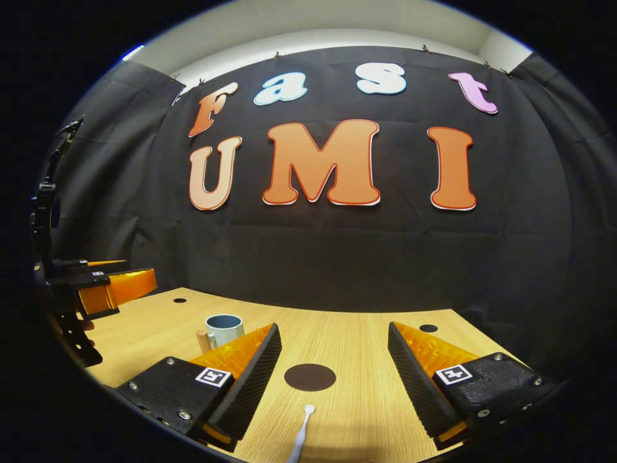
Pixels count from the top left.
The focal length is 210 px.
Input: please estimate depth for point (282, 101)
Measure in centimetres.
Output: approximately 60.9 centimeters
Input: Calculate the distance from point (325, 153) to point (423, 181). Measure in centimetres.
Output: approximately 29.6 centimeters
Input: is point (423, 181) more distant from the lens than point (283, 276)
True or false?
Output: false
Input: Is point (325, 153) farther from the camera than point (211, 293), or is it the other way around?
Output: point (211, 293)
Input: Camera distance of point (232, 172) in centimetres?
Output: approximately 65.8 centimeters
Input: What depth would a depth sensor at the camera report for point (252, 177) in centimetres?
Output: approximately 63.5 centimeters
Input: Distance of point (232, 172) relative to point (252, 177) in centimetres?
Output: approximately 9.6 centimeters
